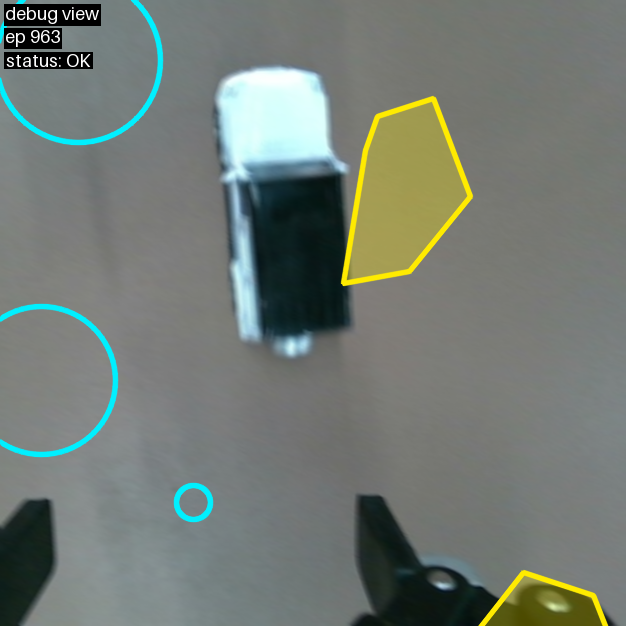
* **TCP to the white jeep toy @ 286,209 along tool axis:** 5.9 cm.
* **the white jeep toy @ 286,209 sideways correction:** Right by 2.9 cm.
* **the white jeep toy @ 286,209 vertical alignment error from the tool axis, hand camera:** Up by 10.1 cm.
